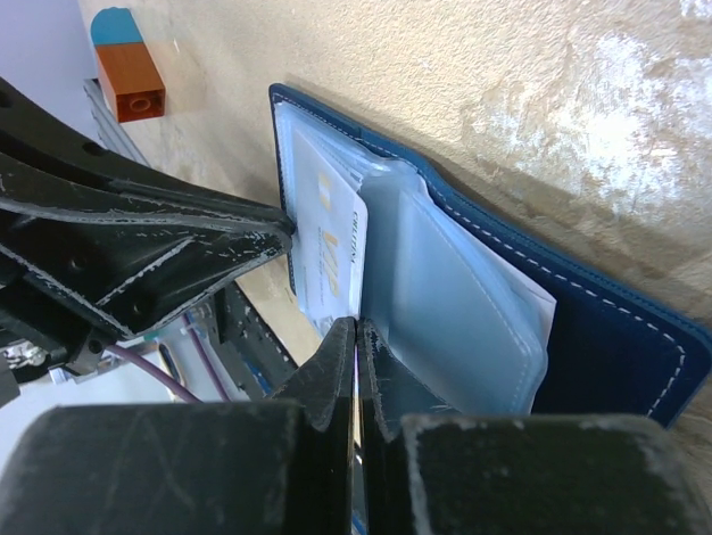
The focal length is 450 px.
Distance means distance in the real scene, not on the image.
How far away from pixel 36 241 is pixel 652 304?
18.7cm

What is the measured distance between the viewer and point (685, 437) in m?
0.089

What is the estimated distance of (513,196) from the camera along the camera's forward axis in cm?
10.5

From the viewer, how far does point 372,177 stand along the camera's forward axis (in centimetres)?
12.2

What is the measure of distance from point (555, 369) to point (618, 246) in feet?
0.111

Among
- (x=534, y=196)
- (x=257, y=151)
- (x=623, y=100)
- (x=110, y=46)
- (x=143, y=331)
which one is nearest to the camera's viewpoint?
(x=623, y=100)

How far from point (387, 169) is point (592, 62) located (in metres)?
0.055

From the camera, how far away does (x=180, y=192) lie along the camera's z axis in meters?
0.168

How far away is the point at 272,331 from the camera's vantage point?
0.289 metres

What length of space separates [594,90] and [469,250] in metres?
0.044

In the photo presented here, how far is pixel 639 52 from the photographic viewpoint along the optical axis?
0.244 ft

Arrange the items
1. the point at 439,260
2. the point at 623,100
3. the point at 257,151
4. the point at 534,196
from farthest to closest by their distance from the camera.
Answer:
1. the point at 257,151
2. the point at 439,260
3. the point at 534,196
4. the point at 623,100

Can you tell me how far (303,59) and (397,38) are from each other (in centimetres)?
5.0

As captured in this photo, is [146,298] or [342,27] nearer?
[342,27]

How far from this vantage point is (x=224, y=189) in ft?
0.887

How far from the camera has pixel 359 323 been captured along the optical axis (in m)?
0.137

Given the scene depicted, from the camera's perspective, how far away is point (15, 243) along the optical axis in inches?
6.01

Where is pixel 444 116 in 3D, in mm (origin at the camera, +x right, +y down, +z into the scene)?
(22, -38, 114)

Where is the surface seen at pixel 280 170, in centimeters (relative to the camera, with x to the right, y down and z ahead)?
(-3.0, -3.8, 17.8)

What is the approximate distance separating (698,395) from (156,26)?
319mm

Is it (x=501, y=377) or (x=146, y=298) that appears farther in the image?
(x=146, y=298)

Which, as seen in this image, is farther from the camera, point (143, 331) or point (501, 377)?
point (143, 331)

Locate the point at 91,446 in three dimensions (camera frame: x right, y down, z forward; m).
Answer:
(-0.019, 0.013, 0.032)
